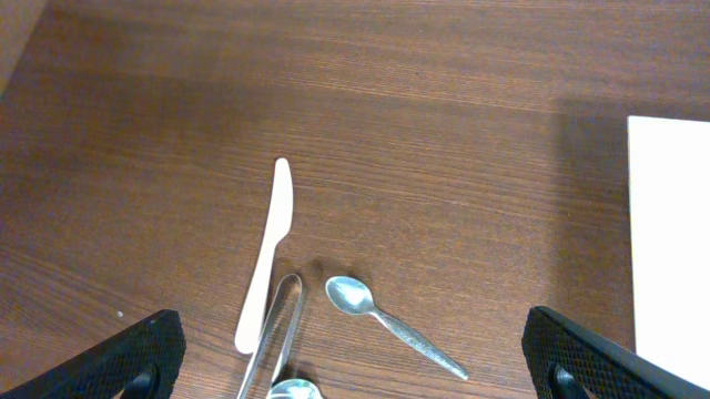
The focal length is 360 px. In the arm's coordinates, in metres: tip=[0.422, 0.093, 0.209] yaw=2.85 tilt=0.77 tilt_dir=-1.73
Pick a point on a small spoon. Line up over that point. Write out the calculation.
Small spoon: at (348, 293)
Spot straight below the gripper: (387, 317)
Offset right in the image ~ -0.033 m
Offset up in the image ~ 0.019 m
Image right, in the arm's axes = (cos(yaw), sin(yaw)) = (cos(2.85), sin(2.85)) = (-0.958, 0.287)
Image up, in the arm's axes = (-sin(yaw), cos(yaw)) = (-0.287, -0.958)
Move = offset right * image right + offset up * image up = -0.033 * (-0.958, 0.287) + 0.019 * (-0.287, -0.958) = (0.026, -0.028) m
Target = tip + move = (0.422, 0.093) + (0.026, -0.028) = (0.448, 0.065) m
Length of the move = sqrt(0.026**2 + (-0.028)**2) = 0.038 m
Lined up to begin with (within 0.02 m)? 0.038 >= 0.02, so no
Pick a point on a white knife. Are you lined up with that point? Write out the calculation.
White knife: at (277, 228)
Spot straight below the gripper: (387, 317)
Offset right in the image ~ -0.100 m
Offset up in the image ~ 0.077 m
Image right, in the arm's axes = (cos(yaw), sin(yaw)) = (cos(2.85), sin(2.85)) = (-0.958, 0.287)
Image up, in the arm's axes = (-sin(yaw), cos(yaw)) = (-0.287, -0.958)
Move = offset right * image right + offset up * image up = -0.100 * (-0.958, 0.287) + 0.077 * (-0.287, -0.958) = (0.074, -0.102) m
Target = tip + move = (0.422, 0.093) + (0.074, -0.102) = (0.496, -0.009) m
Length of the move = sqrt(0.074**2 + (-0.102)**2) = 0.126 m
Lined up (within 0.02 m)? 0.126 >= 0.02, so no
